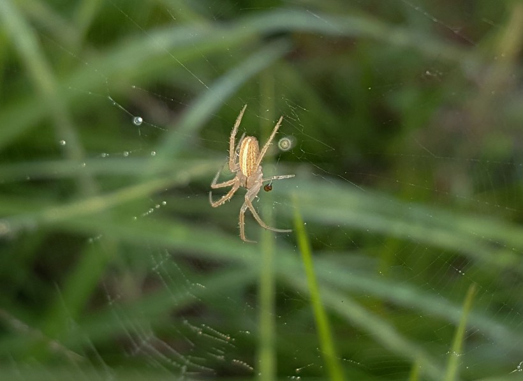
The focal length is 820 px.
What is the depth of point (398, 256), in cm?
12.6
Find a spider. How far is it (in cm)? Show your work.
Position in the image: (247, 173)
Edges: (245, 104), (245, 241)
Apparent span = 241 − 104 = 137 px
Actual span ≈ 2.0 cm
Depth = focal length × actual span ÷ apparent span = 820 × 2.0 ÷ 137 = 12.0 cm
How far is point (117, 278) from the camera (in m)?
0.14
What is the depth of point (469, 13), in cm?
15.4
